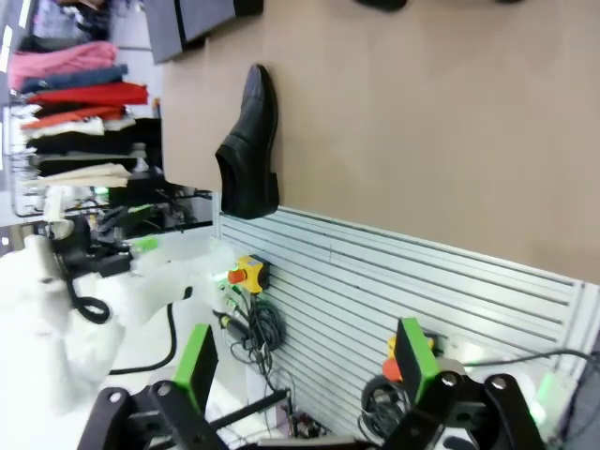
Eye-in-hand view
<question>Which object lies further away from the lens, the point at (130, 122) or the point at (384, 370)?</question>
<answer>the point at (130, 122)</answer>
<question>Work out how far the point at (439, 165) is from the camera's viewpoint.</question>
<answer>around 368 millimetres</answer>
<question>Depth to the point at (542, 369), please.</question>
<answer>around 395 millimetres</answer>
